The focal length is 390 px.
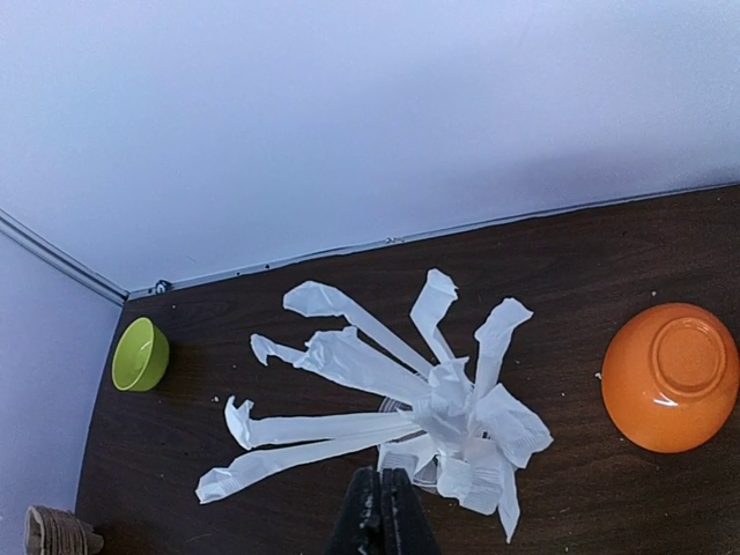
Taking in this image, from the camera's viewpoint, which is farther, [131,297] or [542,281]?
[131,297]

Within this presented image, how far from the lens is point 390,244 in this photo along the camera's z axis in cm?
44.0

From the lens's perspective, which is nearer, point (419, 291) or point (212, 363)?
point (419, 291)

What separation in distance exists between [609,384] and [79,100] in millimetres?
546

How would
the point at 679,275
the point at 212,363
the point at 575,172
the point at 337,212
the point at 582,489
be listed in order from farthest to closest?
the point at 212,363
the point at 337,212
the point at 575,172
the point at 679,275
the point at 582,489

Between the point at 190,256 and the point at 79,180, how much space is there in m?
0.20

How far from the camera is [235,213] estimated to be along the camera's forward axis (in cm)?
44.3

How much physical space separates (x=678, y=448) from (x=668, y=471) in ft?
0.07

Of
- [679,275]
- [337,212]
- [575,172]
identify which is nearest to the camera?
[679,275]

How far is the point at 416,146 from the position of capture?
0.33m

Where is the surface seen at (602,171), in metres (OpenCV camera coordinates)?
(0.212, -0.096, 0.315)

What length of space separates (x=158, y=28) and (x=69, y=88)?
144 mm

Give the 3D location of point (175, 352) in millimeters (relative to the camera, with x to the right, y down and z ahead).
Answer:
(-295, 114, 518)

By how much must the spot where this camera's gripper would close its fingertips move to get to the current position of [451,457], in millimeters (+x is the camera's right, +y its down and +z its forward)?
(20, -2, 11)

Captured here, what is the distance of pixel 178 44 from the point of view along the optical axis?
0.25 meters

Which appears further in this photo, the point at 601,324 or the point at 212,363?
the point at 212,363

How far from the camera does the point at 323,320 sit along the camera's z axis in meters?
0.42

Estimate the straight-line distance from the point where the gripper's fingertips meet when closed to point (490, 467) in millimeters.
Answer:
32

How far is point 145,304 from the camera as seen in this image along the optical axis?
630 millimetres

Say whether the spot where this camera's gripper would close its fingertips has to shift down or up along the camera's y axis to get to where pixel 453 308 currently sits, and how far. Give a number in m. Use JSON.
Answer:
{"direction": "up", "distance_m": 0.024}

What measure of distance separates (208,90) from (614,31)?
0.33 m

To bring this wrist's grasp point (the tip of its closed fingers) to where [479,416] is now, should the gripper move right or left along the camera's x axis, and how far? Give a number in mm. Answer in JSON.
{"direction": "right", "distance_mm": 30}

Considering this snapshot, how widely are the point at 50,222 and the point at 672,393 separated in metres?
0.82

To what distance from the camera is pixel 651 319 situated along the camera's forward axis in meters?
0.23

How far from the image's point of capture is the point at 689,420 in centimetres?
18.7

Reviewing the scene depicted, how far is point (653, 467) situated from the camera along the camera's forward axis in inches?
8.35

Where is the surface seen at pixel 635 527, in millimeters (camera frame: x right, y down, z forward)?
(186, 181, 197)
